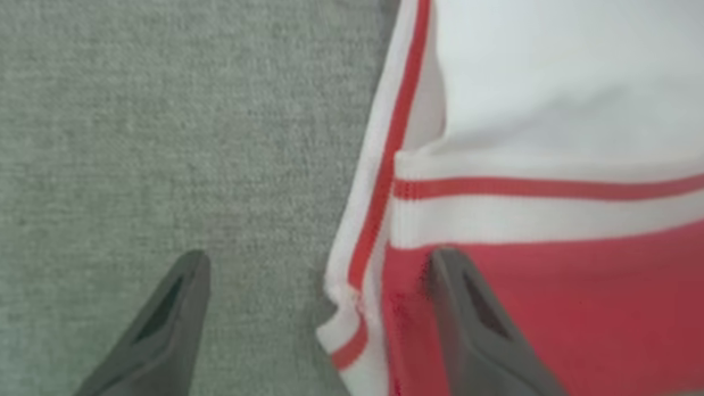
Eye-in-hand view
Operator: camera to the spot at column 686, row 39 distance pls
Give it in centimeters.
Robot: The camera is 13.0 cm from the spot at column 686, row 39.
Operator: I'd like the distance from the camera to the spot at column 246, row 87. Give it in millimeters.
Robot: About 111 mm.
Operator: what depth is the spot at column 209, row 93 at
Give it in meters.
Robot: The spot at column 209, row 93 sits about 0.109 m away.
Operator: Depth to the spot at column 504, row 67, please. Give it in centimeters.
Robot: 11.8 cm.
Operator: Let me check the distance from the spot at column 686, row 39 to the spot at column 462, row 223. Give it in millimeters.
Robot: Best guess: 69 mm.
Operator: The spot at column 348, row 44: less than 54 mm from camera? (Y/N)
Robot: N
